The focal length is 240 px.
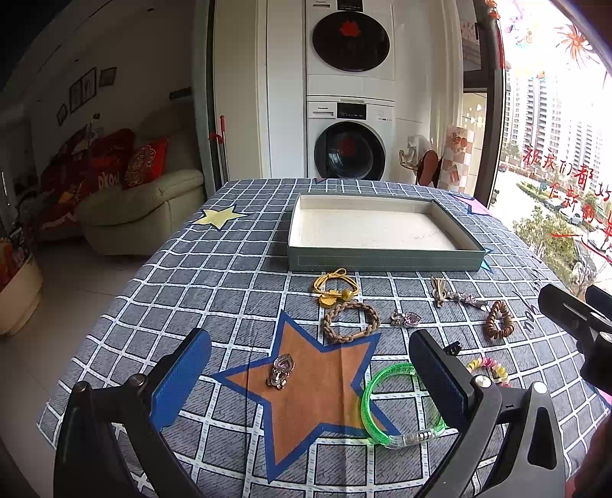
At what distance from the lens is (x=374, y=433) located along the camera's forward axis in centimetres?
13.0

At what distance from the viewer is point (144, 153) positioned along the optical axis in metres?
1.287

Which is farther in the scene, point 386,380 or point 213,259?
point 213,259

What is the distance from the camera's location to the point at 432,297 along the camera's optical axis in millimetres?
257

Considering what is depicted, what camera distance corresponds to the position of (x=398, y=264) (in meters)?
0.292

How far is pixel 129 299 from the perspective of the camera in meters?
0.253

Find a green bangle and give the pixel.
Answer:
[397,410]

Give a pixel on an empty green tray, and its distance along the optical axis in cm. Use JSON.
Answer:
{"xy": [382, 262], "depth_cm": 29.1}

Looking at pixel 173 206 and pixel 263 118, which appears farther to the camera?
pixel 263 118

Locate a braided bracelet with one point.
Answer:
(351, 321)

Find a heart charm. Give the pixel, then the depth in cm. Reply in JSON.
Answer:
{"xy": [281, 369], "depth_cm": 18.5}

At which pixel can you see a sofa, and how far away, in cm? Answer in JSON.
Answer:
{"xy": [145, 207], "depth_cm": 97.5}

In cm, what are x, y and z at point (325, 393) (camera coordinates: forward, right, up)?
(17.0, 1.4, -10.6)

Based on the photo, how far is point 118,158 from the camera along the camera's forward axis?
139.5cm

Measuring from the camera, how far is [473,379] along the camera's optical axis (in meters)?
0.061

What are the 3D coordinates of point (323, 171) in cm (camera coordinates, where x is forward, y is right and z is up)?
(152.7, 10.1, 61.4)

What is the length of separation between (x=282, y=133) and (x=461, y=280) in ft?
4.989

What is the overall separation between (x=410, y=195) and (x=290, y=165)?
3.928 feet

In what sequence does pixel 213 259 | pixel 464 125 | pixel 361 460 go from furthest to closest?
pixel 464 125, pixel 213 259, pixel 361 460

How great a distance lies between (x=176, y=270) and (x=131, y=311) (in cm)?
9.4

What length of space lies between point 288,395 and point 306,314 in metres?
0.092

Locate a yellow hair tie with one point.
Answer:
(337,289)

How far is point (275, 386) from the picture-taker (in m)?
0.175
